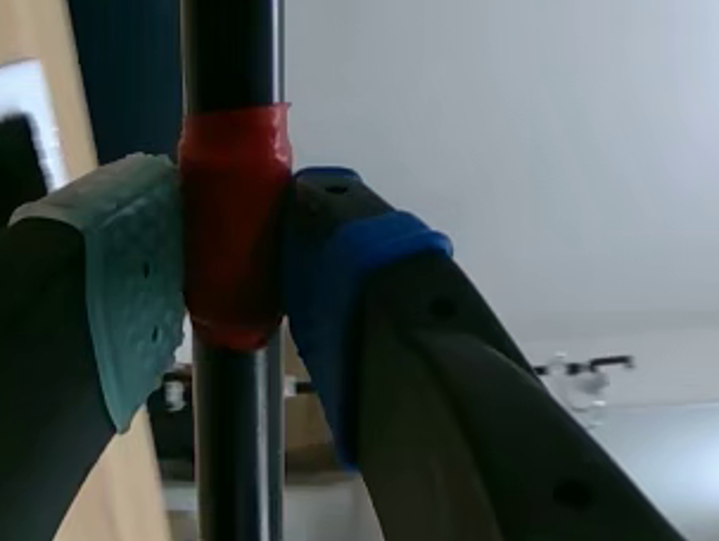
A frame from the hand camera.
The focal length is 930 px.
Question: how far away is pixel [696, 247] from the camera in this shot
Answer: around 2100 mm

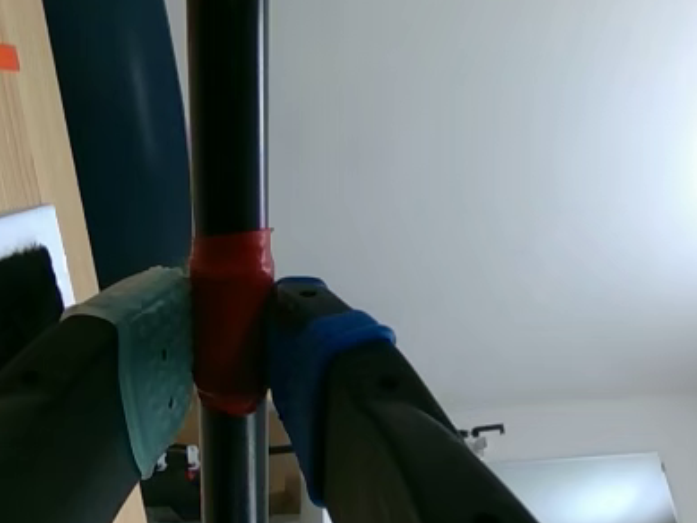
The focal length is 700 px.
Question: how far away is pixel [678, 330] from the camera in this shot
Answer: around 2119 mm

